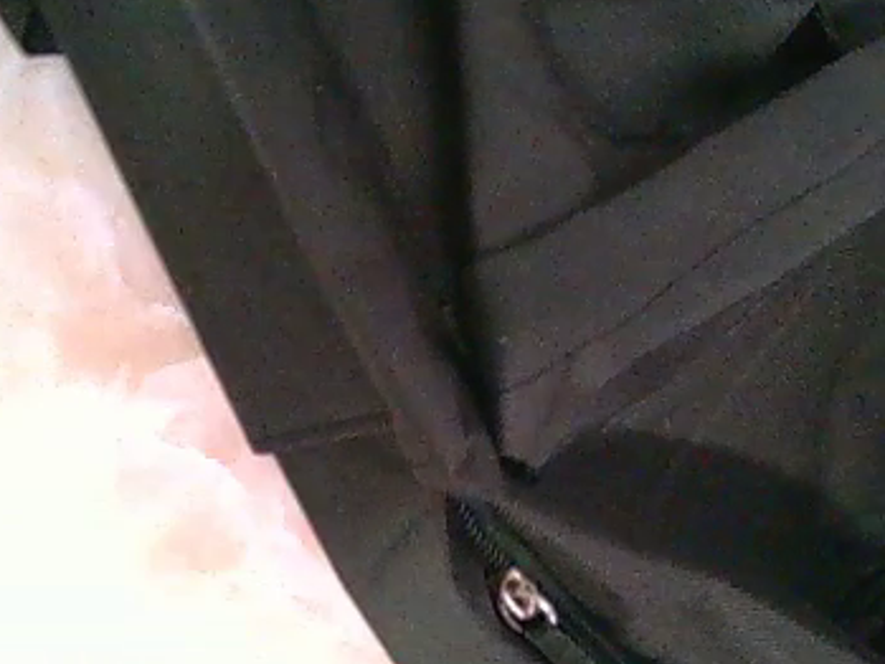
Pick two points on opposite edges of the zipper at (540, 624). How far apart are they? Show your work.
Actual span ≈ 1.2 cm
Edges: (523, 641), (568, 600)
Apparent span = √((568 − 523)² + (641 − 600)²) = 61 px
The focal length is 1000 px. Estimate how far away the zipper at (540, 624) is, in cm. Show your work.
Depth = focal length × actual span / apparent span = 1000 × 1.2 / 61 = 19.7 cm
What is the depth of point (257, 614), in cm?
27.9
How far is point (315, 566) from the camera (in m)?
0.288
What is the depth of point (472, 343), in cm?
18.9
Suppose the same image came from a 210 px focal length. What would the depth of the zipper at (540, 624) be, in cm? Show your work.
Depth = focal length × actual span / apparent span = 210 × 1.2 / 61 = 4.1 cm
